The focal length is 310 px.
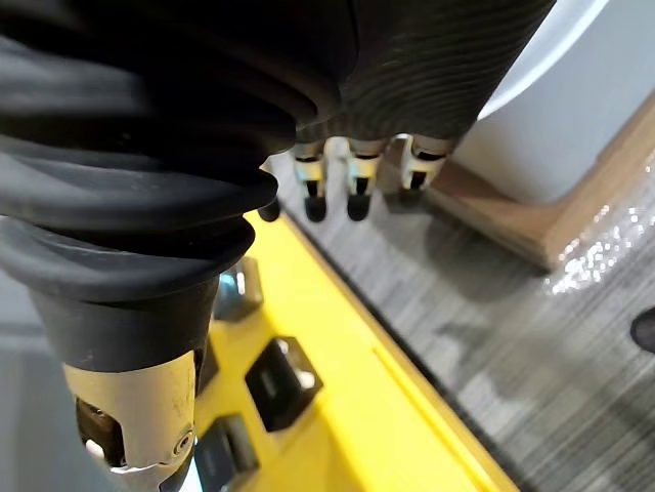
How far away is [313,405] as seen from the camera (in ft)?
1.474

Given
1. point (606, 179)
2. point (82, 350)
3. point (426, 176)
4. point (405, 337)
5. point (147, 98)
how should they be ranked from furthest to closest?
point (405, 337)
point (606, 179)
point (426, 176)
point (82, 350)
point (147, 98)

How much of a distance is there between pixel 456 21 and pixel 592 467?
1.970 ft

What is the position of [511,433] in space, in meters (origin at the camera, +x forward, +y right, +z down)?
(0.474, 0.294, 0.269)

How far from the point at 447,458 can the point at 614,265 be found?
1.175 feet

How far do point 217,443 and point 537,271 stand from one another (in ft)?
1.956

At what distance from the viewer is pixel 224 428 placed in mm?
522

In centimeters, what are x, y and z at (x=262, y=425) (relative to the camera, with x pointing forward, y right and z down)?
(49.7, -9.6, 26.9)

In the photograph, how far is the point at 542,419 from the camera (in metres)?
0.455

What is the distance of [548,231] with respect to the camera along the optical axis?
1.308 ft

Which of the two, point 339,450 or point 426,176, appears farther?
point 339,450

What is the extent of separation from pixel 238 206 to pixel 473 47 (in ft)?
0.198

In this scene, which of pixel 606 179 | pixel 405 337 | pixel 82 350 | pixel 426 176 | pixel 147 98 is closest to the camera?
pixel 147 98

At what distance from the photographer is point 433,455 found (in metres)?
0.344

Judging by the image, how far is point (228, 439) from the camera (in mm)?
512

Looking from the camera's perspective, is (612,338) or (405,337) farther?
(405,337)

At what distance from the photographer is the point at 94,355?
0.063 m

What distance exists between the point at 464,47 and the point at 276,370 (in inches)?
18.27

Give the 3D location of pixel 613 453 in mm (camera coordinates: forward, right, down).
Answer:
(404, 396, 263)

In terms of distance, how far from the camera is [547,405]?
0.456 meters

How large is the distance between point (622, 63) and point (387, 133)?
0.316m

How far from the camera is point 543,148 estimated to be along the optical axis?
27.5cm
